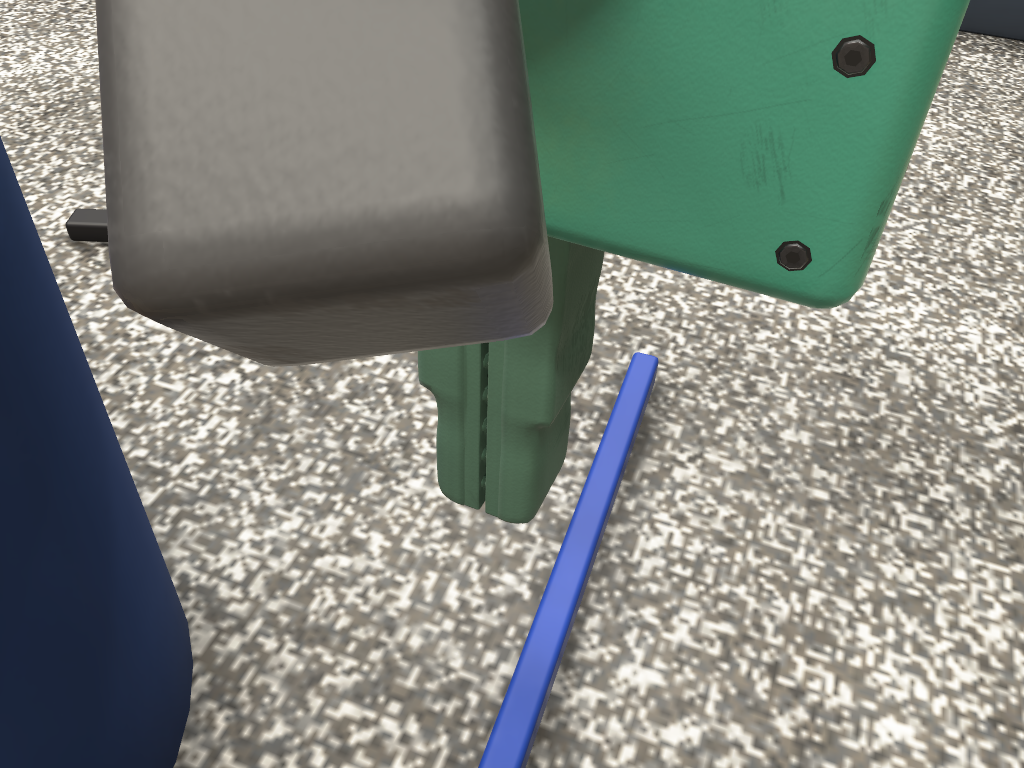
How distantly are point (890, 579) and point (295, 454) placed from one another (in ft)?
0.66

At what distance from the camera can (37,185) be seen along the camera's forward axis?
428mm

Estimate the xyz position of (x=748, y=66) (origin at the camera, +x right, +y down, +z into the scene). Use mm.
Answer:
(26, -34, 95)

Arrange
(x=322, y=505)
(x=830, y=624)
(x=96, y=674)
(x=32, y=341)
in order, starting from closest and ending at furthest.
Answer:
(x=32, y=341) → (x=96, y=674) → (x=830, y=624) → (x=322, y=505)

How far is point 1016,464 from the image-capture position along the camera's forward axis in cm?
31.5

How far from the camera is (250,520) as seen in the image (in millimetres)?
284

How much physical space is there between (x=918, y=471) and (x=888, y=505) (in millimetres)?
22

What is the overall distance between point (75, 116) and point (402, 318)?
0.51 metres

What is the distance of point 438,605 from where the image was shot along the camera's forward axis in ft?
0.86

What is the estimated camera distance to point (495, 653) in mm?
252

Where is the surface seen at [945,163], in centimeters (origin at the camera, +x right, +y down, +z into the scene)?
(23.7, -12.0, 48.0)

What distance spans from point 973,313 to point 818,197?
0.32 metres

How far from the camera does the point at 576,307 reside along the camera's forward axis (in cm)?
15.3

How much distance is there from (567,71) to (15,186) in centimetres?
10.8

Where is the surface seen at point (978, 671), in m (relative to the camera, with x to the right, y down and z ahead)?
(0.135, 0.083, 0.253)

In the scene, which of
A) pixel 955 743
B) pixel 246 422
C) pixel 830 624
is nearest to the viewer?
pixel 955 743

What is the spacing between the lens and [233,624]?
0.26 metres

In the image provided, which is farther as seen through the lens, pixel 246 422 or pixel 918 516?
pixel 246 422

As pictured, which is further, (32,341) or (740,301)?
(740,301)

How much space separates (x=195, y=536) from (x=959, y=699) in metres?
0.23

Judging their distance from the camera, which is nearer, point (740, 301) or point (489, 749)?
point (489, 749)

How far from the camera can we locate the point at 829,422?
1.073 ft

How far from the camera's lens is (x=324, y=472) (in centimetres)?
30.0
